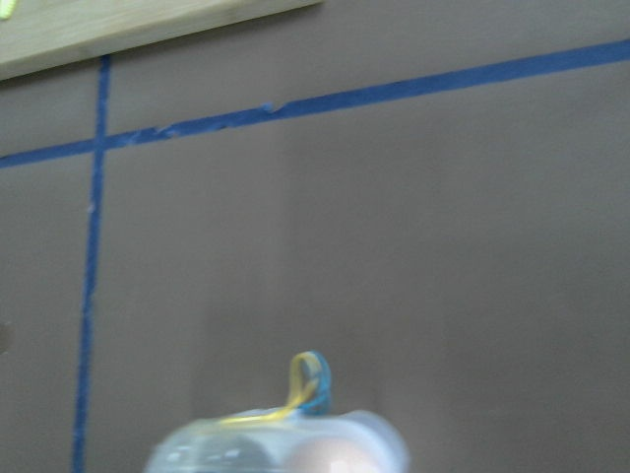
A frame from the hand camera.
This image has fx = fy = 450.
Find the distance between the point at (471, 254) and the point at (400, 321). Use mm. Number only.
52
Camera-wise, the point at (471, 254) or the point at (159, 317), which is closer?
point at (471, 254)
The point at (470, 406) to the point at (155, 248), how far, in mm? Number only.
212
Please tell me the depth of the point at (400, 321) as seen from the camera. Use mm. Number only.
249
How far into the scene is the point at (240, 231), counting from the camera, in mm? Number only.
284
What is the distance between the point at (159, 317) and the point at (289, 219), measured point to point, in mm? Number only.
107
